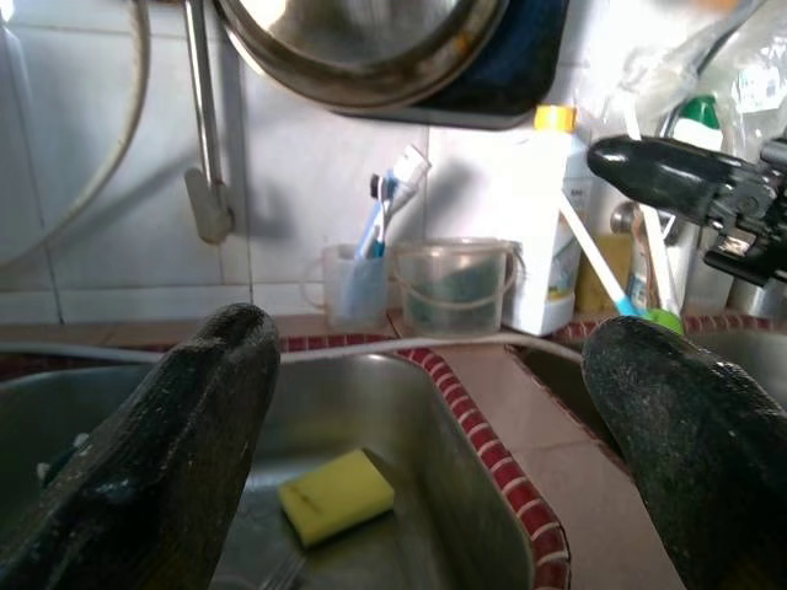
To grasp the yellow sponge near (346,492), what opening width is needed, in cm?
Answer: 6.6 cm
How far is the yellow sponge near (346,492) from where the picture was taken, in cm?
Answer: 47.2 cm
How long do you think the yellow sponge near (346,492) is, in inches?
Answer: 3.7 in
